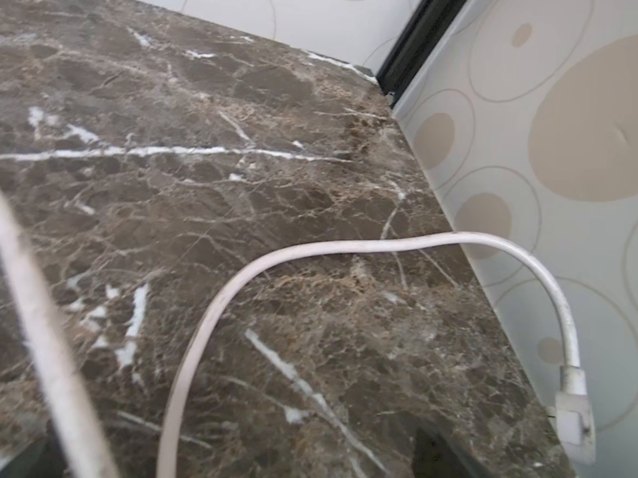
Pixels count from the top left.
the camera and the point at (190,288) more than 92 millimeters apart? yes
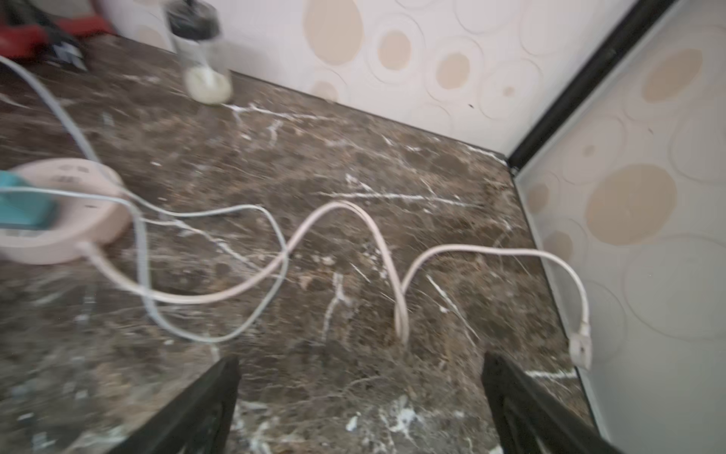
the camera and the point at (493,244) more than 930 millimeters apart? no
